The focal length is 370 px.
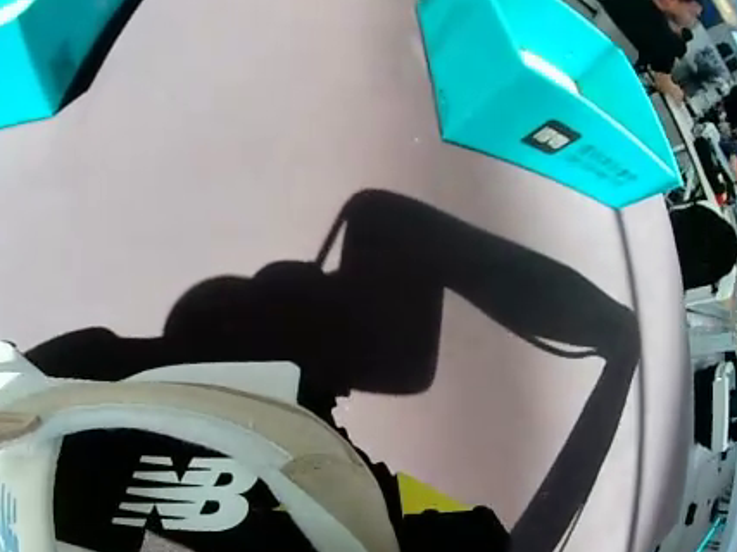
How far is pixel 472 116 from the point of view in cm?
33.8

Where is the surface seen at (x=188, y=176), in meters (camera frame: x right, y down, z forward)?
(-0.147, -0.088, 0.270)

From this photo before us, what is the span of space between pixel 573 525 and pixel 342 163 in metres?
0.497

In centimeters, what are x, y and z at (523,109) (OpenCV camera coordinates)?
(15.1, -17.3, 31.5)

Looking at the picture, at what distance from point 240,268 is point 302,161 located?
0.369 feet

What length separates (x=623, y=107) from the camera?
0.481 m

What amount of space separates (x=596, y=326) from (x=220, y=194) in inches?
18.07

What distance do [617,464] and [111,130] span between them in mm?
721

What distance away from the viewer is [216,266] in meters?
0.261

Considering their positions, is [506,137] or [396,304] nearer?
[396,304]

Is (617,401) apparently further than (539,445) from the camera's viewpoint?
Yes

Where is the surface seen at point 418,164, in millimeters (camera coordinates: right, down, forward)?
(50, -115, 358)

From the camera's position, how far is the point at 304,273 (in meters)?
0.285

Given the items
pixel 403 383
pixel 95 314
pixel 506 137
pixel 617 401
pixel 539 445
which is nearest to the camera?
pixel 95 314

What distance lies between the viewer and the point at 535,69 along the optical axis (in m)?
0.261

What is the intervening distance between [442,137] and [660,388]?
54.8cm

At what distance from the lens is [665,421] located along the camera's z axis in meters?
0.455

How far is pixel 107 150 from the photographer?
248 millimetres

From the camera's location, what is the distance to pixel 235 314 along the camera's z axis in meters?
0.257

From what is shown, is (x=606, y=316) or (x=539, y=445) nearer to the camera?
(x=539, y=445)

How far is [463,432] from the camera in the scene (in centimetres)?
29.8

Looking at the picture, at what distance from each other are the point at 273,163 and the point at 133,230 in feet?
0.426

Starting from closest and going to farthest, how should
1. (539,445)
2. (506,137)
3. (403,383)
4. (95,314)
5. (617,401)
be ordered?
(95,314)
(403,383)
(539,445)
(506,137)
(617,401)
